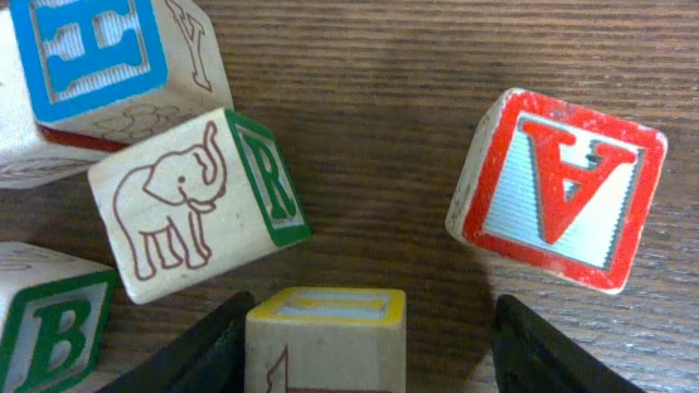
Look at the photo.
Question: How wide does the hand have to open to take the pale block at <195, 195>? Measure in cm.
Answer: Roughly 4.1 centimeters.

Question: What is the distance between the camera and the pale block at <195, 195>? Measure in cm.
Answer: Approximately 8.3 centimeters.

